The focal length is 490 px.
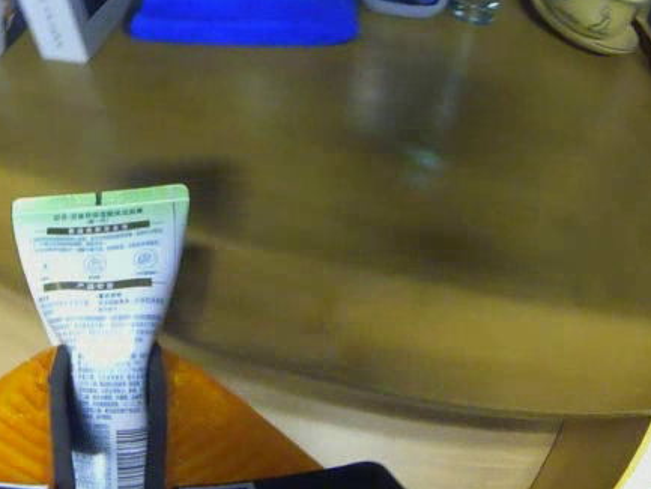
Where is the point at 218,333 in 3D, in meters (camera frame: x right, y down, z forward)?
(-0.037, 0.038, 0.179)

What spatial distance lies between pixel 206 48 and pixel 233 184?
0.364ft

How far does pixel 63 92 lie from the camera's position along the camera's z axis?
0.23 meters

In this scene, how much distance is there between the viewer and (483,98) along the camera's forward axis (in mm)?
260

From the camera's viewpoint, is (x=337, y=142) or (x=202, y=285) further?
(x=337, y=142)

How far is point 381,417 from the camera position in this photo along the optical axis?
10.94 inches

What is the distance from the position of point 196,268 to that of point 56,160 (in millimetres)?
98

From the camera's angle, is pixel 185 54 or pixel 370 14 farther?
pixel 370 14

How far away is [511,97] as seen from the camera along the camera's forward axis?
10.38 inches

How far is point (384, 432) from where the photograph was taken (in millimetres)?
274

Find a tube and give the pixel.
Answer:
(102, 292)

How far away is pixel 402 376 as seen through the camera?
180 mm

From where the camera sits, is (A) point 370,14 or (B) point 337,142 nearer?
(B) point 337,142

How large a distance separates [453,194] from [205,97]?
0.14m

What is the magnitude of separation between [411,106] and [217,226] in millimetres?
126

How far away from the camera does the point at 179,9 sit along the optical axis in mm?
247

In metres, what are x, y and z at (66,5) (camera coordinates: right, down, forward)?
(-0.129, -0.147, 0.205)

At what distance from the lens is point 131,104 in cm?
23.1
